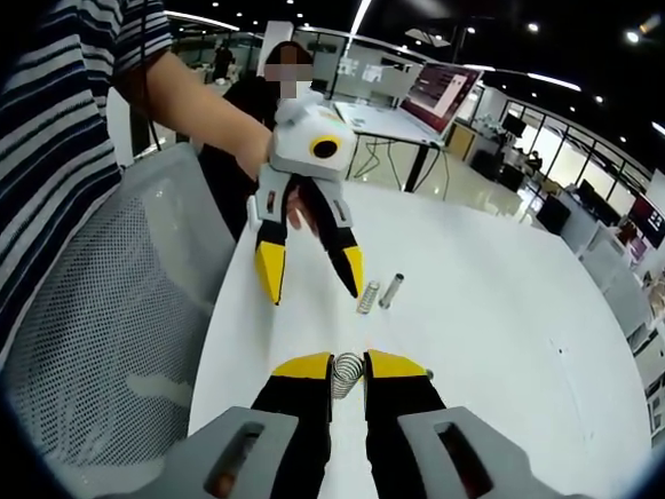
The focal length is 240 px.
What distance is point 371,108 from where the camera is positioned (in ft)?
2.411

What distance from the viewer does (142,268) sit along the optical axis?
192 mm

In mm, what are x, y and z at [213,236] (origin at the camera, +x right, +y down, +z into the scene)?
(-167, -18, 311)

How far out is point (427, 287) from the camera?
35.9 cm

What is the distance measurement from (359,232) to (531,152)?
562.6 centimetres

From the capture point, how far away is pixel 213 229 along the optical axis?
1.020ft

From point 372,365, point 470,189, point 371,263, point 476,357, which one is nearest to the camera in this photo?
point 372,365

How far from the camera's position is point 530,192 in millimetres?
3590

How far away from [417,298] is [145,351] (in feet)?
1.162

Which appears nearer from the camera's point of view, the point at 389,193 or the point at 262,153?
the point at 262,153

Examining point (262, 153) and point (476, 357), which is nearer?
point (262, 153)

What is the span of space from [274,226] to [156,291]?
0.153 meters

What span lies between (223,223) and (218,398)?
243mm

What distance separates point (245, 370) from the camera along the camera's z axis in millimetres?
216

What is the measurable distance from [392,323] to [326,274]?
0.114 meters

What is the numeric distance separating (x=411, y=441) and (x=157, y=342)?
25.3 cm

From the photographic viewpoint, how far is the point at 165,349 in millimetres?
197

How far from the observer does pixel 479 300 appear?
1.168 feet

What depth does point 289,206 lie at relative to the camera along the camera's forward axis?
10.88 inches

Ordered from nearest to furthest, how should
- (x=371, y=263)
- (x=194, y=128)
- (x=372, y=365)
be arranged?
(x=372, y=365) → (x=194, y=128) → (x=371, y=263)

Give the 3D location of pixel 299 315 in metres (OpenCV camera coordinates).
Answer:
(-0.040, 0.079, 0.282)

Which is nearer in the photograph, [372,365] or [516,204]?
[372,365]

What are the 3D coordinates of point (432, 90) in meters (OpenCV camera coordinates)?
(0.307, -0.496, 0.592)
